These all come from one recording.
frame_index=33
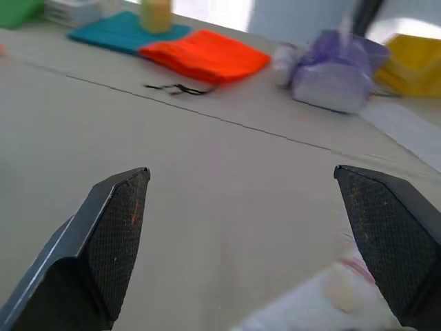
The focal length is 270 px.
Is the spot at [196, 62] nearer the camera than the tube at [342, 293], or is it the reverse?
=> the tube at [342, 293]
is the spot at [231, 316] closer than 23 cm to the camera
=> yes
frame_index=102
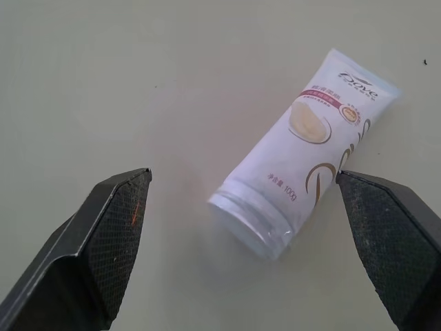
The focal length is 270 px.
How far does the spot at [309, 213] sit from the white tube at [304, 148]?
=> 2.9 cm
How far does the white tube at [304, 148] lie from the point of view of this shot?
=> 12.5 cm
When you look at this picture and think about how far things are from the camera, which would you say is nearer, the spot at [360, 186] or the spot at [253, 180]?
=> the spot at [360, 186]
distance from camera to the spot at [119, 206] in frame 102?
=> 7.3 cm
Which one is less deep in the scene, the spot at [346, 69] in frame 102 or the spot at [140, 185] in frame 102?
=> the spot at [140, 185] in frame 102
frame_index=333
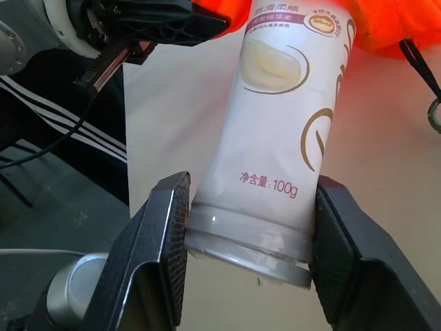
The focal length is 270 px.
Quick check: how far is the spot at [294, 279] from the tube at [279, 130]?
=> 4.4 cm
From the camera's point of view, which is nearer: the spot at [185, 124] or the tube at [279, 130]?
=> the tube at [279, 130]
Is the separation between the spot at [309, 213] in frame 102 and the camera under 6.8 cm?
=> no
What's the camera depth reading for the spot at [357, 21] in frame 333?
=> 11.5 cm
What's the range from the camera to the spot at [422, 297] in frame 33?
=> 6.1 cm
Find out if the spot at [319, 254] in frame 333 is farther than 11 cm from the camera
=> no
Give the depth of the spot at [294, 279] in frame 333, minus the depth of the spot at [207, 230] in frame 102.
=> -5.4 cm
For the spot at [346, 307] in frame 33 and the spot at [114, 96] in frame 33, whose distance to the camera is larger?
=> the spot at [114, 96] in frame 33
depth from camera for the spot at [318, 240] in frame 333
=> 7.7 cm
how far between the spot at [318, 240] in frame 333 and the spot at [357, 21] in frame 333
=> 9.7 cm
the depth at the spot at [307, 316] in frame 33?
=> 16.3 cm
